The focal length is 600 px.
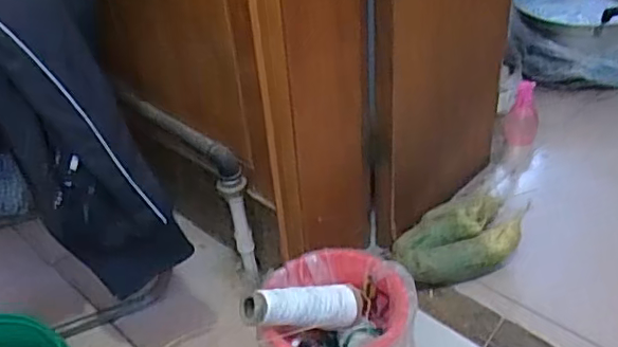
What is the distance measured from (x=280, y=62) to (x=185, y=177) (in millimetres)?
470

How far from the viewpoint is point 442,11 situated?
3.493 ft

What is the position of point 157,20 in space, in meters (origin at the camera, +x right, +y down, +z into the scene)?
(-0.280, -0.282, 1.105)

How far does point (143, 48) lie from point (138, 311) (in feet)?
1.694

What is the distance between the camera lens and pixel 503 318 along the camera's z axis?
1086 millimetres

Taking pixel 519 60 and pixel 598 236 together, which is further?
pixel 519 60

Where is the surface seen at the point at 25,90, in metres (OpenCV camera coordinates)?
(-0.347, -0.102, 0.734)

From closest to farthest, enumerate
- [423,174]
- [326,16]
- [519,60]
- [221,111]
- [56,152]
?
[56,152] → [326,16] → [221,111] → [423,174] → [519,60]

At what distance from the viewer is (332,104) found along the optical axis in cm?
96.0

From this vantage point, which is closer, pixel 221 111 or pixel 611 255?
pixel 221 111

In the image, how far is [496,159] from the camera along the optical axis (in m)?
1.484

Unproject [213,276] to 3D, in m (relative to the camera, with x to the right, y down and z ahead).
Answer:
(-0.191, 0.206, 1.197)

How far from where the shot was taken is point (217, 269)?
3.976 feet

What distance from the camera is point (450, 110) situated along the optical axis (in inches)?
48.16

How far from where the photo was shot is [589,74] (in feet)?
5.513

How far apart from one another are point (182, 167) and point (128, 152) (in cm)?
43.5

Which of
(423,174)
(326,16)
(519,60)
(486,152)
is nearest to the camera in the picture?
(326,16)

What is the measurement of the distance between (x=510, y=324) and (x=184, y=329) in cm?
59.4

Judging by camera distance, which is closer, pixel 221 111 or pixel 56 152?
pixel 56 152

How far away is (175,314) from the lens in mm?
1146

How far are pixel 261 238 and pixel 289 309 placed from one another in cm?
31.2

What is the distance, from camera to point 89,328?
44.00 inches

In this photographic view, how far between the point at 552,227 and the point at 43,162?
1.038 m
